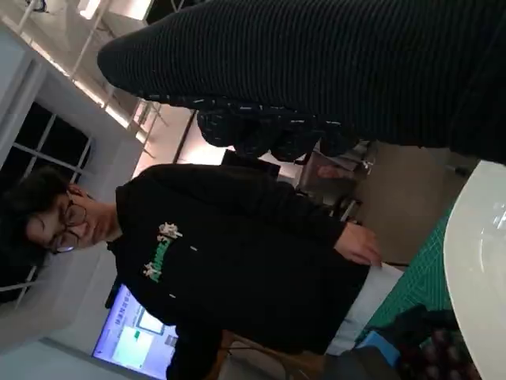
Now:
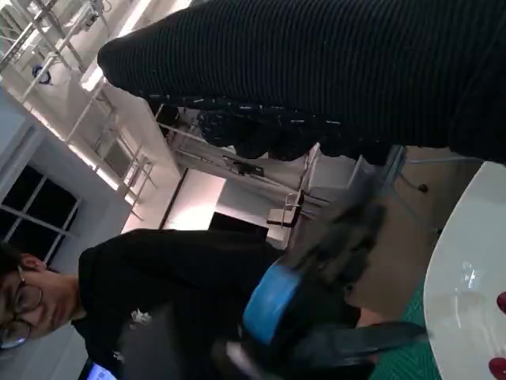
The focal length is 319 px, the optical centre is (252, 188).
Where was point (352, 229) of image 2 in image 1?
moved
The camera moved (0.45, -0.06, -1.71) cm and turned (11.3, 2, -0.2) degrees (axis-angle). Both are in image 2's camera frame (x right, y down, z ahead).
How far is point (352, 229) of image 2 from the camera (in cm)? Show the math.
In image 1: it moved, so can't triangulate
Estimated depth ≈ 19.1 cm
